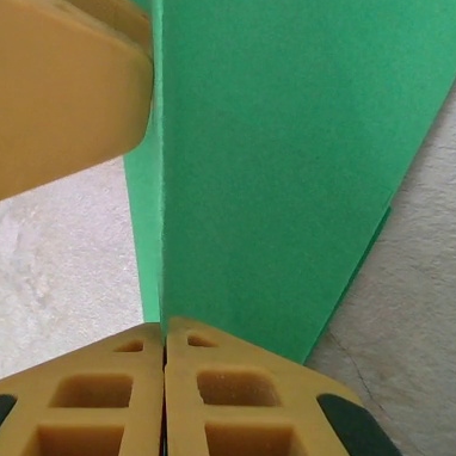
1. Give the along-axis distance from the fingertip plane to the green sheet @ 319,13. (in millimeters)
44 millimeters
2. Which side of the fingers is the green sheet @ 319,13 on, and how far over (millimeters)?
34 millimeters to the right
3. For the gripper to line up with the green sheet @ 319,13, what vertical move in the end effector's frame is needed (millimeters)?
56 millimeters up
